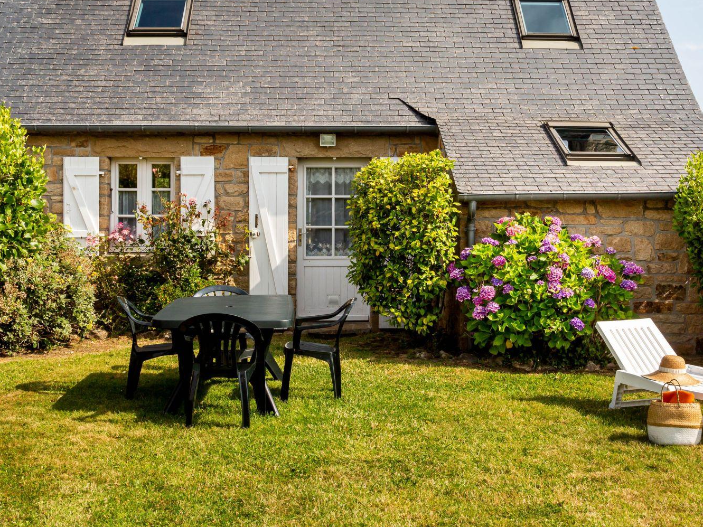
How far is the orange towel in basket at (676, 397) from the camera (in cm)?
478.5
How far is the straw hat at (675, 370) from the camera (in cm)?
505.1
